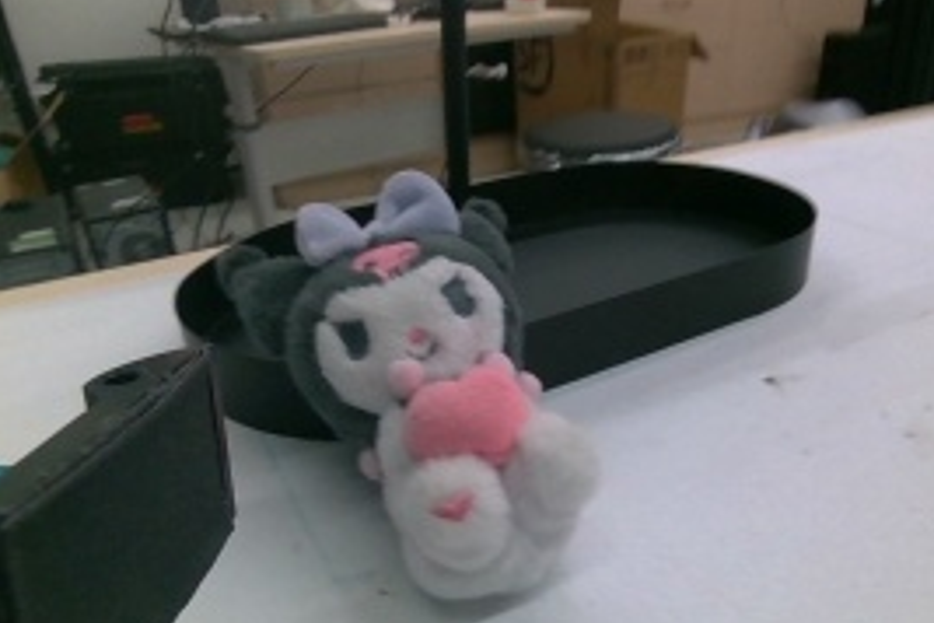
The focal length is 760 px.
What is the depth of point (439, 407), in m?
0.174
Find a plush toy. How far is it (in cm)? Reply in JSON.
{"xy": [386, 320], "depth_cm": 19.1}
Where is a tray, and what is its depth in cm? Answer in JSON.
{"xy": [659, 243], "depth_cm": 40.3}
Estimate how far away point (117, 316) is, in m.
0.353
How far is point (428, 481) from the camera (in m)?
0.165
